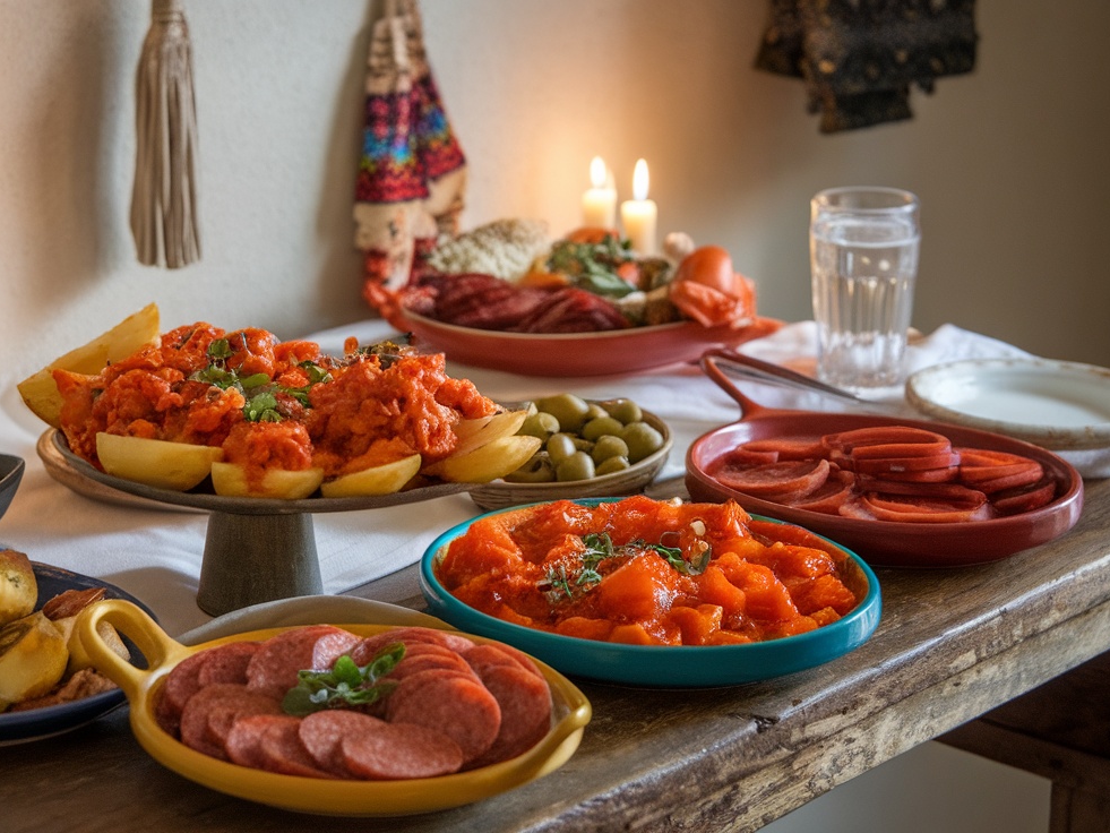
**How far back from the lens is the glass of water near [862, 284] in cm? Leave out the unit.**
171

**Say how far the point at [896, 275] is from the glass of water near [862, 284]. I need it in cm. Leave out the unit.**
3

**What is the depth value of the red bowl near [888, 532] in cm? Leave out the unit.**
129

